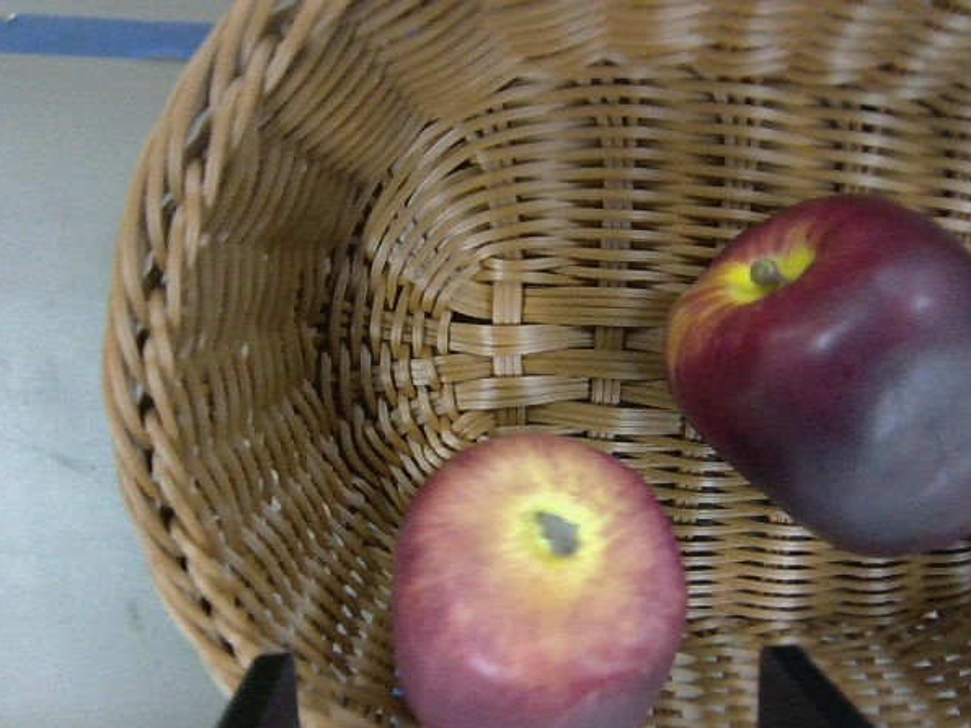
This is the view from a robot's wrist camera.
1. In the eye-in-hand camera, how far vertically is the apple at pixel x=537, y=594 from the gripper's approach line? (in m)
up 0.014
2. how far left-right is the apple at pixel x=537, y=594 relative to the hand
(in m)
right 0.003
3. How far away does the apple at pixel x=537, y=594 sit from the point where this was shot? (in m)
0.164
